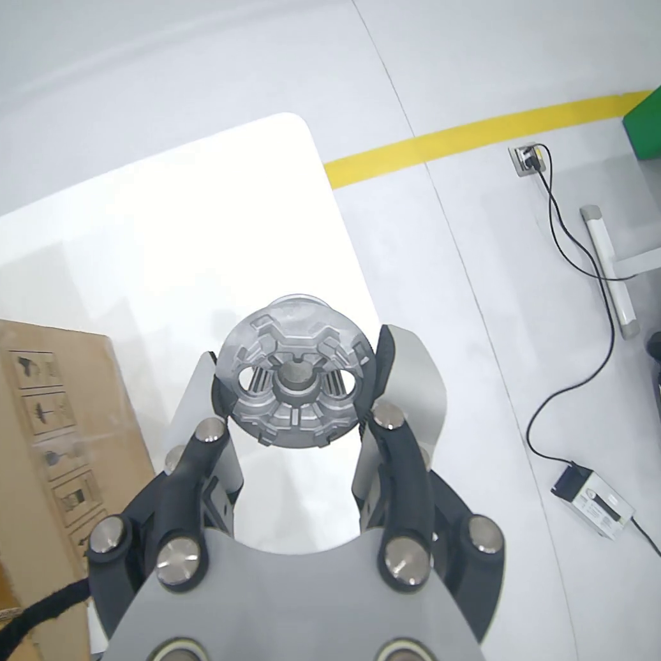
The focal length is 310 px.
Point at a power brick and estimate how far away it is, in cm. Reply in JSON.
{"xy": [596, 501], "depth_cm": 88.4}
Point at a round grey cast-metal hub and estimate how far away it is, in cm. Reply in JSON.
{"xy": [296, 383], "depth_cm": 11.4}
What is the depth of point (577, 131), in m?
1.059
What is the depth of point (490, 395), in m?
0.959
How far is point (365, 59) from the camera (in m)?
1.050
